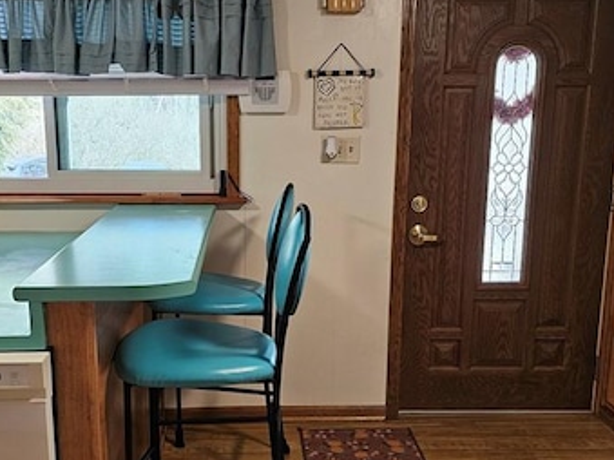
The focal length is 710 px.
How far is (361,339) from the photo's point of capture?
3.33m

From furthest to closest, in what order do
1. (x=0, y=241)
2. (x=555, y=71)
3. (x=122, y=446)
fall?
(x=555, y=71) > (x=0, y=241) > (x=122, y=446)

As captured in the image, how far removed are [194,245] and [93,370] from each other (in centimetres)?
55

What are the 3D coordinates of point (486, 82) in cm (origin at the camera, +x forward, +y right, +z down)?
(323, 77, -64)

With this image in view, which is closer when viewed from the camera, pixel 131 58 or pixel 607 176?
pixel 131 58

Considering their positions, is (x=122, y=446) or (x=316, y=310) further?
(x=316, y=310)

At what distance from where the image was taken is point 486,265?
3396 millimetres

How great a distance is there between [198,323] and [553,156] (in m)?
1.92

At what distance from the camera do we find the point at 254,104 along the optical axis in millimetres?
3072

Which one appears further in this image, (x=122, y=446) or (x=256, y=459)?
(x=256, y=459)

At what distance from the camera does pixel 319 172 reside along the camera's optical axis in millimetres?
3162

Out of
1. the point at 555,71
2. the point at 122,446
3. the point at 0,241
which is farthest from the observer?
the point at 555,71

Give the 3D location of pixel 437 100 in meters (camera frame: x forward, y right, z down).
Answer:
(3.22, 0.56, -0.57)

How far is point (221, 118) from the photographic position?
3.09 metres

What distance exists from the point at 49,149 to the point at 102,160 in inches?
9.1

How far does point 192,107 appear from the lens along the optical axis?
10.2ft

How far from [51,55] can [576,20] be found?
223cm

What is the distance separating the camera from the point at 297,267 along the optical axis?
1.84 m

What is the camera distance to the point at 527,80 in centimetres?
325

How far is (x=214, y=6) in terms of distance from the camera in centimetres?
289

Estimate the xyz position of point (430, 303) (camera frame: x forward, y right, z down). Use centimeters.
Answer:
(338, 57, 35)

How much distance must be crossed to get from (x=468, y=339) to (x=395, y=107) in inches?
45.2

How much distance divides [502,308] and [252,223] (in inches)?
49.3
